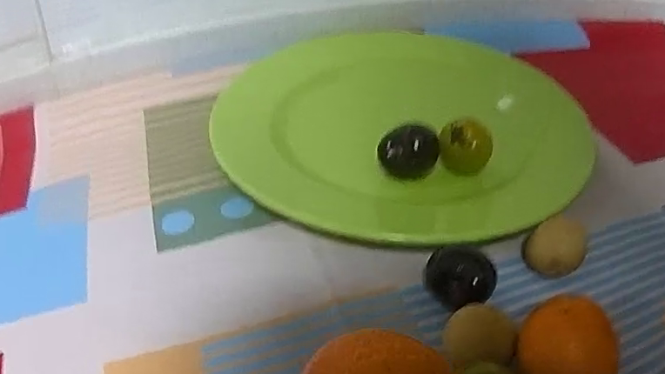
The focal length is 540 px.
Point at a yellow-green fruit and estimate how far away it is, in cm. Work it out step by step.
Location: (480, 333)
Opposite edges: (442, 340), (516, 330)
Apparent span = √((516 - 442)² + (340 - 330)²) = 75 px
Real span ≈ 2.7 cm
Depth = focal length × real span / apparent span = 540 × 2.7 / 75 = 19.4 cm
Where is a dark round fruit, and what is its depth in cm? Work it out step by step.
Location: (407, 152)
Opposite edges: (378, 156), (439, 146)
Apparent span = √((439 - 378)² + (156 - 146)²) = 62 px
Real span ≈ 3.1 cm
Depth = focal length × real span / apparent span = 540 × 3.1 / 62 = 27.0 cm
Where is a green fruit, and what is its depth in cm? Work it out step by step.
Location: (466, 144)
Opposite edges: (465, 117), (465, 174)
Apparent span = 174 - 117 = 57 px
Real span ≈ 2.9 cm
Depth = focal length × real span / apparent span = 540 × 2.9 / 57 = 27.5 cm
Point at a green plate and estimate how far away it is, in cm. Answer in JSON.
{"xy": [296, 129], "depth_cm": 30.0}
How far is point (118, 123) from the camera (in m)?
0.309
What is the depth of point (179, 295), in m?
0.220
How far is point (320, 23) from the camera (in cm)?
36.1
